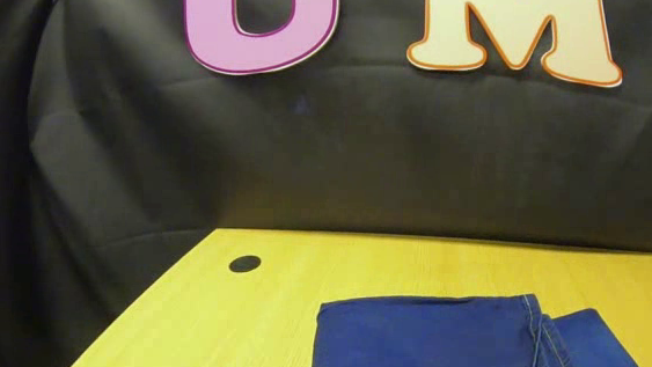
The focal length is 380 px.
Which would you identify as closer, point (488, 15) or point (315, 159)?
point (488, 15)

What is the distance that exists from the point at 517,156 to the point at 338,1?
359 millimetres

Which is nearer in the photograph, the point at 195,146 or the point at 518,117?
the point at 518,117

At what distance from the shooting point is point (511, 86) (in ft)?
1.485

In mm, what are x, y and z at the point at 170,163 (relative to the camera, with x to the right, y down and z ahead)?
(-304, -60, 692)

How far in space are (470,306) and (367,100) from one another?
34.8 centimetres

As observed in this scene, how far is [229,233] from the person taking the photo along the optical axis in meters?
0.724

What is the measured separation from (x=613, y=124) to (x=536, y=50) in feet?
0.538

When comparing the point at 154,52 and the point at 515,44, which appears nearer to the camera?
the point at 515,44

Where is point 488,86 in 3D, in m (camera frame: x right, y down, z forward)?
(0.210, -0.164, 0.463)

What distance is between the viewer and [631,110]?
402mm

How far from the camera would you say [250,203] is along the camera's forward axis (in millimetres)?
673

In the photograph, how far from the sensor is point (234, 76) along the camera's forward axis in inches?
22.64

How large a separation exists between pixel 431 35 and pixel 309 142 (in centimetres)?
25.9

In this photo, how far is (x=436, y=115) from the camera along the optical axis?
50.1 centimetres

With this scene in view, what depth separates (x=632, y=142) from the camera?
0.414 m

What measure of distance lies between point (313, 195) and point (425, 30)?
34.5cm

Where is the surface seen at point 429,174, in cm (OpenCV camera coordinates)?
(15.2, -1.9, 54.1)

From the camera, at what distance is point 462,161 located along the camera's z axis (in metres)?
0.516

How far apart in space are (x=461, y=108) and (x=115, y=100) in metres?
0.645

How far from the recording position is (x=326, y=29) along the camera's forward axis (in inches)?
19.52
